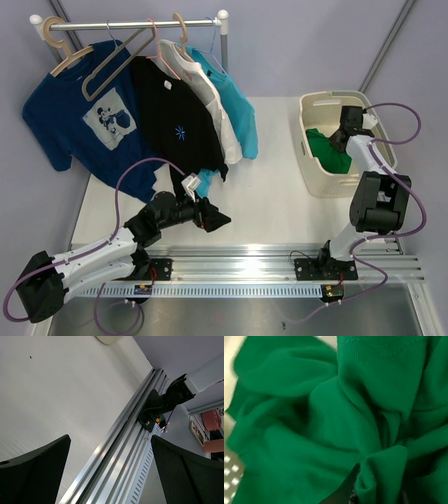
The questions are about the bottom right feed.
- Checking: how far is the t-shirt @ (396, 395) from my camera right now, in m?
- From where the picture was taken, the t-shirt @ (396, 395) is about 0.150 meters away.
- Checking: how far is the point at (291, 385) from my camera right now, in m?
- From where the picture was taken, the point at (291, 385) is about 0.235 meters away.
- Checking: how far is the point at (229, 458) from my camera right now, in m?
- From where the picture was taken, the point at (229, 458) is about 0.269 meters away.
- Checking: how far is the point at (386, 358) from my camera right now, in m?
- From where the picture was taken, the point at (386, 358) is about 0.157 meters away.
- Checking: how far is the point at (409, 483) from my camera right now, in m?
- From where the picture was taken, the point at (409, 483) is about 0.116 meters away.
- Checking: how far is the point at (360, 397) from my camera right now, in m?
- From where the picture was taken, the point at (360, 397) is about 0.154 meters away.
